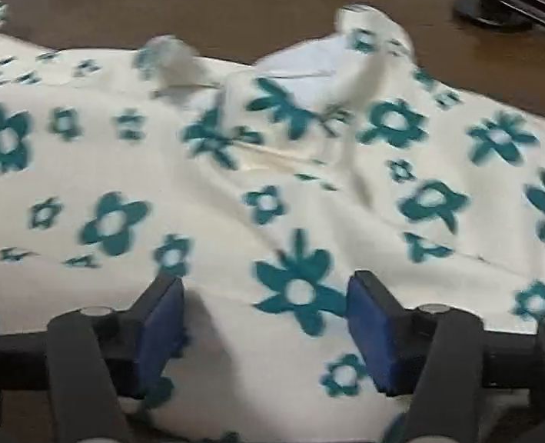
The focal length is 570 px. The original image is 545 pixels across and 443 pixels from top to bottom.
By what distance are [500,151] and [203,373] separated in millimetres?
142

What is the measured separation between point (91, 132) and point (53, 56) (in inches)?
4.86

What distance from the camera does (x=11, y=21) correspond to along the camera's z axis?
0.43 meters

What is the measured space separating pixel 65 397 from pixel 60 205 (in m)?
0.15

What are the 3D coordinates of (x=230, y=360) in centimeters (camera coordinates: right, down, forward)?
(-1.1, 3.5, 14.4)

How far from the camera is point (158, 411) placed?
14.4 centimetres

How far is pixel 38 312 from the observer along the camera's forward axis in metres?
0.16

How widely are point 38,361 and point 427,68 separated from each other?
281mm

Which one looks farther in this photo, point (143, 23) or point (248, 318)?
point (143, 23)

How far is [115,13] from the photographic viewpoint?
1.373 ft

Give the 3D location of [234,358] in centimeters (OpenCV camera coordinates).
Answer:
(-1.0, 3.5, 14.4)

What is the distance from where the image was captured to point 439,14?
0.37 meters

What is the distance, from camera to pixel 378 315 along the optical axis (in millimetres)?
108

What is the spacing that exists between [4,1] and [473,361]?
0.54 meters

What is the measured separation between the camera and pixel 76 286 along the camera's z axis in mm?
164

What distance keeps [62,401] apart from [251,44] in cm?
31.4

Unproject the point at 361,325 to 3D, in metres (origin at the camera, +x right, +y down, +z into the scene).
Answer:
(0.018, 0.022, 0.118)

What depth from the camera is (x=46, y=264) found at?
0.606 feet

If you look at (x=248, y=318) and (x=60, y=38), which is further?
(x=60, y=38)

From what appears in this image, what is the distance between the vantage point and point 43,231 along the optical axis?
0.20 metres
